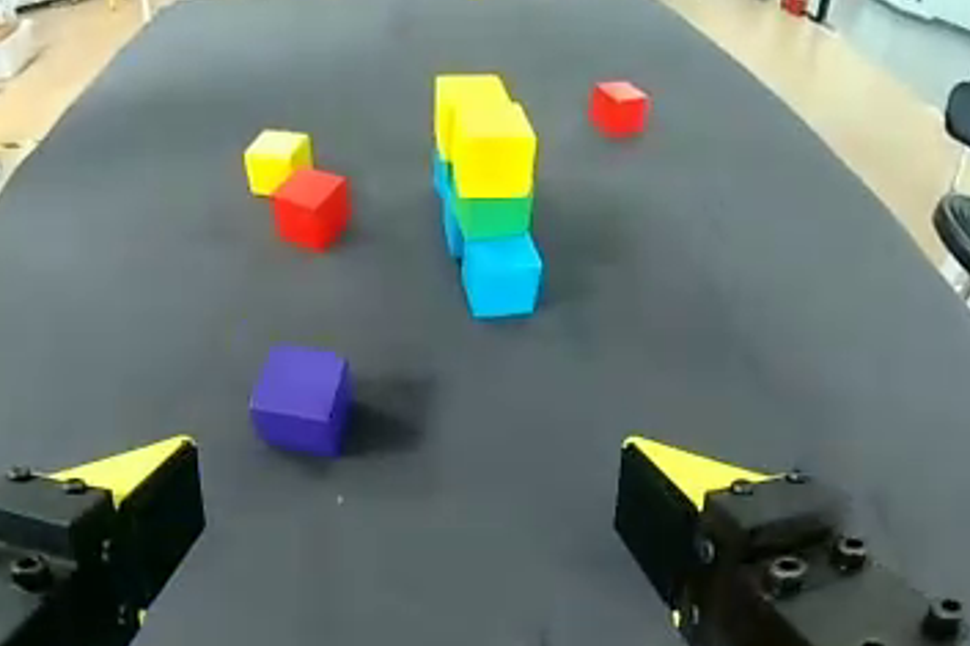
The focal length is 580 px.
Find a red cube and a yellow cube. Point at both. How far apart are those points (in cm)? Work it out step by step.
Red cube: pixel (311, 207), depth ≈ 28.7 cm
Yellow cube: pixel (495, 138), depth ≈ 22.5 cm
Difference in the image plane ≈ 8.8 cm
Depth difference = 28.7 - 22.5 = 6.2 cm
Total distance = √(difference in the image plane² + depth difference²) = √(8.8² + 6.2²) = 10.8 cm
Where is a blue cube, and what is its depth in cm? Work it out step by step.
Location: (501, 270)
Edge pixels: (462, 282), (541, 272)
Size in pixels = √((541 - 462)² + (282 - 272)²) = 80 px
Physical size ≈ 3.6 cm
Distance = focal length × physical size / size in pixels = 580 × 3.6 / 80 = 26.1 cm
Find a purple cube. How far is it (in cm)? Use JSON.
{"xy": [298, 408], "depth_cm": 19.6}
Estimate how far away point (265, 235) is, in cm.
31.5
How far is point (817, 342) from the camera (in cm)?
25.4
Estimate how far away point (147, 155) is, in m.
0.384
